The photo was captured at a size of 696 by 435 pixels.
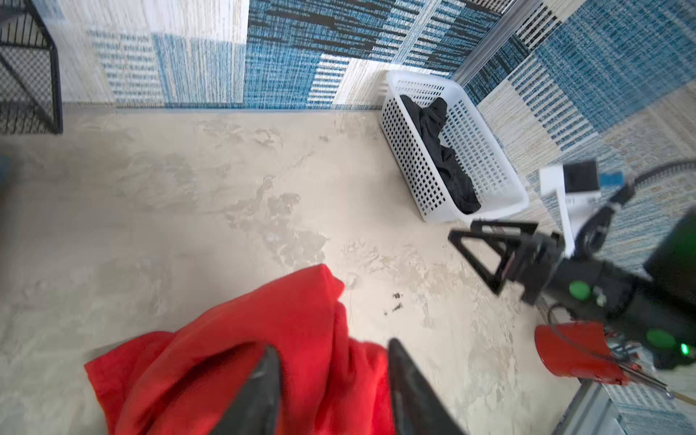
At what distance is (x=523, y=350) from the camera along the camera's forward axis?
19.41 inches

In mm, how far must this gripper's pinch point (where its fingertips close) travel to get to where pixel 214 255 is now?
301

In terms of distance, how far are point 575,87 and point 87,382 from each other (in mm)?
873

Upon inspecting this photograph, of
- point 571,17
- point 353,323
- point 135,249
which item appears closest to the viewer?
point 135,249

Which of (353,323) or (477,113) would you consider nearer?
(353,323)

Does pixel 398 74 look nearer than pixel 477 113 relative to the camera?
Yes

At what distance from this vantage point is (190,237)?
341mm

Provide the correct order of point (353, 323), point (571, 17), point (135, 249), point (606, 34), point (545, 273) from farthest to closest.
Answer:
point (571, 17)
point (606, 34)
point (353, 323)
point (135, 249)
point (545, 273)

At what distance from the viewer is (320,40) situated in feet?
1.458

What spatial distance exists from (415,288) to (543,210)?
15.26 inches

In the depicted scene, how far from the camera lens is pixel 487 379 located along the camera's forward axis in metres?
0.432

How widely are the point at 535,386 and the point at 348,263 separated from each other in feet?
1.416

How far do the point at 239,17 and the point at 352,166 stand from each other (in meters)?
0.298

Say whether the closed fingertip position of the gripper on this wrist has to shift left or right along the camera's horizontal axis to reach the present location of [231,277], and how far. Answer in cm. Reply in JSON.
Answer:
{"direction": "left", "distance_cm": 14.4}

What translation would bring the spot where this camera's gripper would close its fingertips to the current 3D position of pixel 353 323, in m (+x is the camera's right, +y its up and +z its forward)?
(0.030, -0.114, 0.283)

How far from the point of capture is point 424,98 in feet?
2.066

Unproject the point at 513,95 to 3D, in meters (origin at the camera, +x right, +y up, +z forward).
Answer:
(0.432, 0.259, 0.585)

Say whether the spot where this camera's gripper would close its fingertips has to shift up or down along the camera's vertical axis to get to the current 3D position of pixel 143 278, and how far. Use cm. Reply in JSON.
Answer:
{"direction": "down", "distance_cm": 2.8}

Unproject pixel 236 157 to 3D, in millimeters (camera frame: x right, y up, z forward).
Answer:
(-168, 85, 420)

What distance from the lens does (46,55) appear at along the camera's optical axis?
28.4cm

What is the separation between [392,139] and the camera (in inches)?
22.41

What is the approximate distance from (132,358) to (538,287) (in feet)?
1.406

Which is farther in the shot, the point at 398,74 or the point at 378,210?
the point at 398,74

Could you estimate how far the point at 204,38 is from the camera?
1.213 feet

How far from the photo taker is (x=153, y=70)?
377 mm

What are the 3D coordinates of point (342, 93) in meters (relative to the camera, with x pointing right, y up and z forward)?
(0.019, 0.259, 0.576)

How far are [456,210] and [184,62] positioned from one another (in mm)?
503
